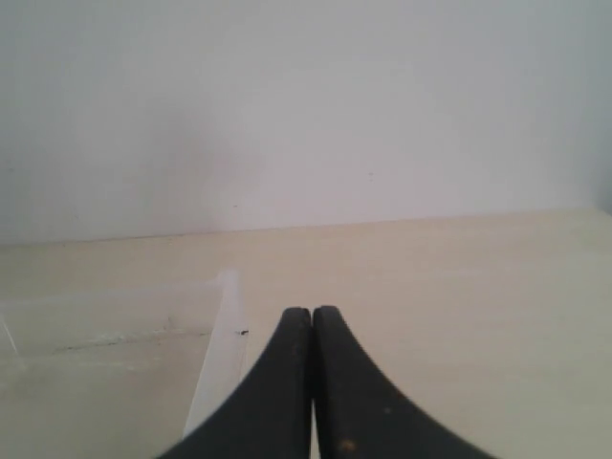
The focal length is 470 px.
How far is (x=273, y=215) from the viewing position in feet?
2.286

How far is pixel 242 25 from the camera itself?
566 mm

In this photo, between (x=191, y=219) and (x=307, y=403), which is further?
(x=191, y=219)

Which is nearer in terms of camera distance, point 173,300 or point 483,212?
point 173,300

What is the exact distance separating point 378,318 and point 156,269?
310mm

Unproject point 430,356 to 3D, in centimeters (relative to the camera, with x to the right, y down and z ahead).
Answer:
(11.2, 12.8, 42.0)

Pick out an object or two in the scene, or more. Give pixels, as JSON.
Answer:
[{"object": "clear box", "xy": [216, 369]}]

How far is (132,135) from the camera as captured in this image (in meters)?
0.639

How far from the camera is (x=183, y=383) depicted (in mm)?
422

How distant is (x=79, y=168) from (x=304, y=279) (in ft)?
1.183

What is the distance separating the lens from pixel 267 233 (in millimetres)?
696

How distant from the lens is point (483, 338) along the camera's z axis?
433mm

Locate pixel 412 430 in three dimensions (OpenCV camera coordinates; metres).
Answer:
(0.015, 0.031, 0.066)

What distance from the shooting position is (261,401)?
7.6cm

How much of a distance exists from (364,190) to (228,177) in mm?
195

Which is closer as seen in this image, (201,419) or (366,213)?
(201,419)

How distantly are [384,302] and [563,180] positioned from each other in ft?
1.121

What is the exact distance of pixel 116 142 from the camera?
2.117 feet
